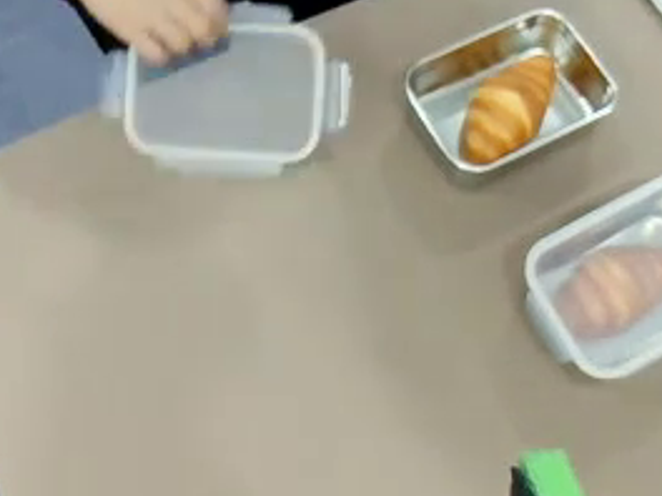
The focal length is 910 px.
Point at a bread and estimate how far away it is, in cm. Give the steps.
Pixel: (505, 116)
Endpoints: (475, 97), (542, 119)
Apparent size = √((542 - 475)² + (119 - 97)²) = 71 px
Actual size ≈ 6.6 cm
Depth = focal length · actual size / apparent size = 910 · 6.6 / 71 = 84.6 cm
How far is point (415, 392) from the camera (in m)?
0.762
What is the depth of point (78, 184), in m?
0.859
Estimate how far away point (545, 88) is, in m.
0.832
